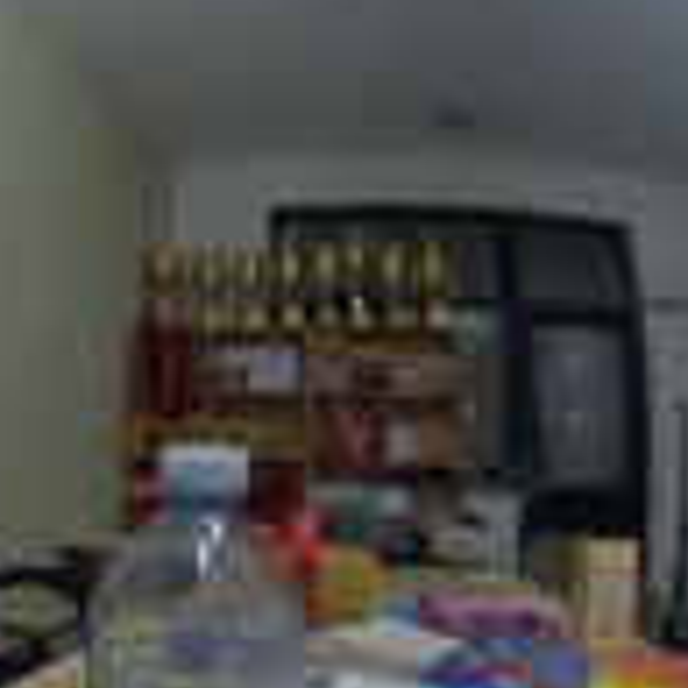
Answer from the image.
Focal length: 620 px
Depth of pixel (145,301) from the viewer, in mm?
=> 3593 mm.
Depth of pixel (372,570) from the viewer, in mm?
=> 813 mm.
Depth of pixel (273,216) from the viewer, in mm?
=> 3936 mm.
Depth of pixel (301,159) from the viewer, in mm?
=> 4002 mm.
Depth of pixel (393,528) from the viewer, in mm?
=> 2477 mm.
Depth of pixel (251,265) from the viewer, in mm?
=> 3663 mm.
